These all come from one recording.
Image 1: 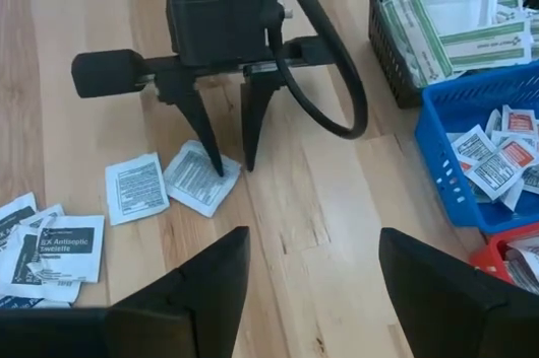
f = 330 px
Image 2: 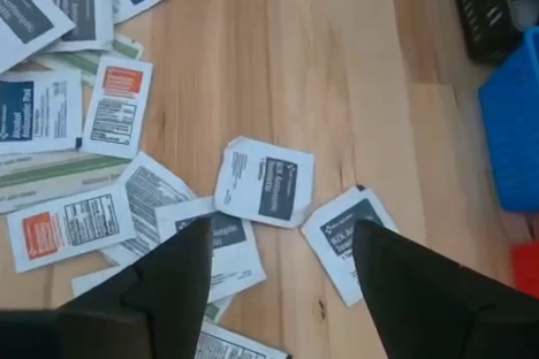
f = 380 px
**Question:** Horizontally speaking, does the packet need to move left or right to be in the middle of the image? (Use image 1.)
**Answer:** left

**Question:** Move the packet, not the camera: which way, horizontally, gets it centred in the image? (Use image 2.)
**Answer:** right

